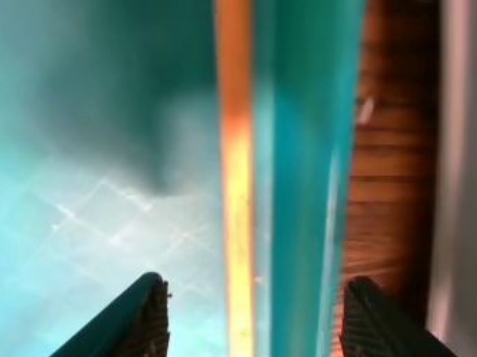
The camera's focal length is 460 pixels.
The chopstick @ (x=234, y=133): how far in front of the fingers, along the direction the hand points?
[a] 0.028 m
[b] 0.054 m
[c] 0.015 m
a
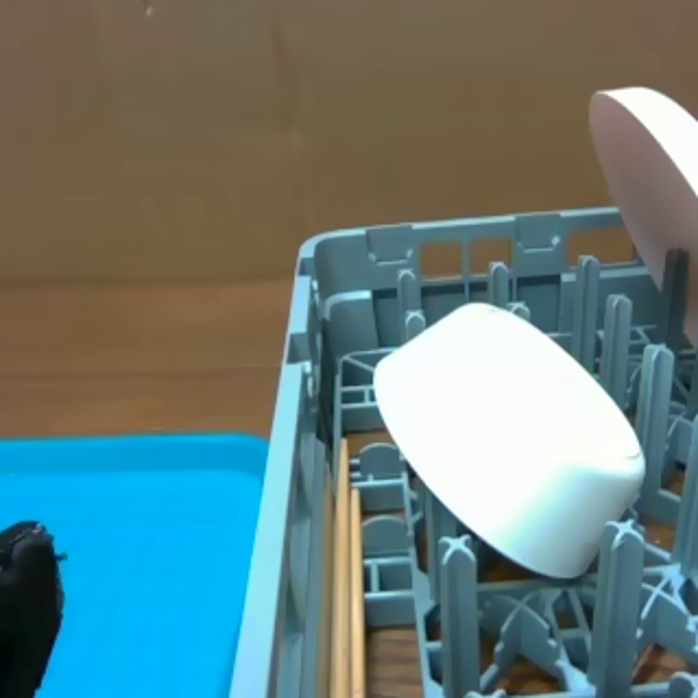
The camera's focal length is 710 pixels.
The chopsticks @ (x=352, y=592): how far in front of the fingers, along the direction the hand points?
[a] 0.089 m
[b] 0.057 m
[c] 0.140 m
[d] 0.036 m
c
